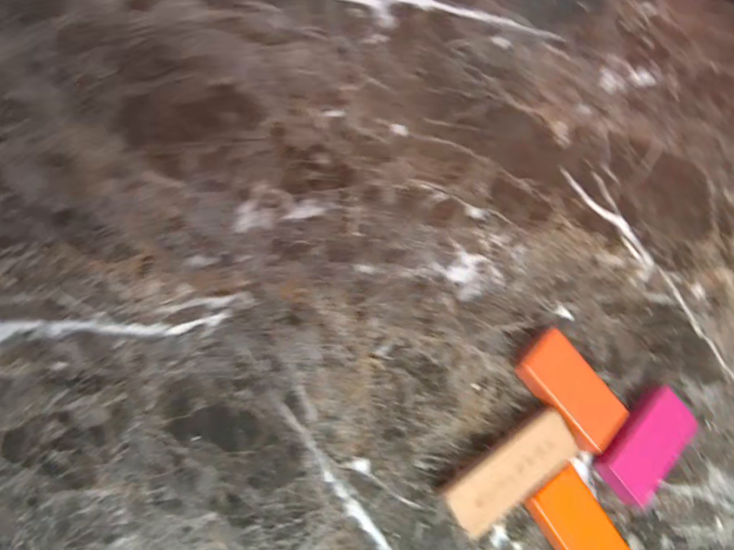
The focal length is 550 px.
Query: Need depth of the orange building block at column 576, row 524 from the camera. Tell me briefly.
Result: It's roughly 27.9 centimetres from the lens.
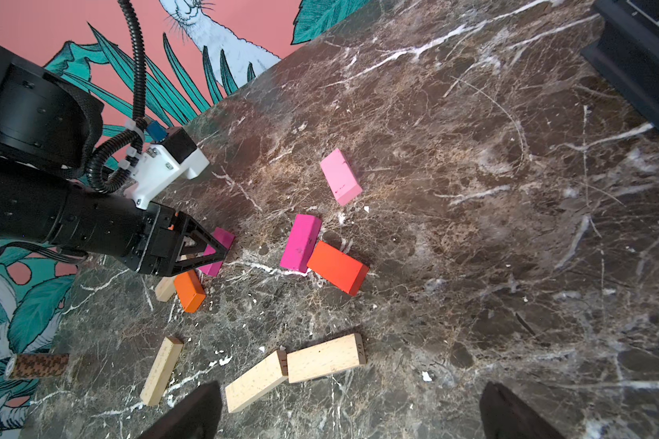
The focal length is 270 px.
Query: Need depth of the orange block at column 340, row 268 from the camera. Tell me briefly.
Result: It's roughly 26.1 centimetres from the lens.
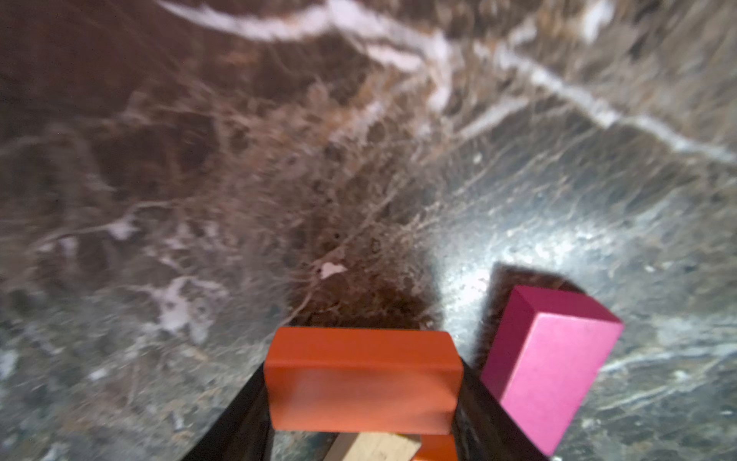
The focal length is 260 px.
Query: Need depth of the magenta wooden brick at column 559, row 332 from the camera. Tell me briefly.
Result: It's roughly 8.2 centimetres from the lens.
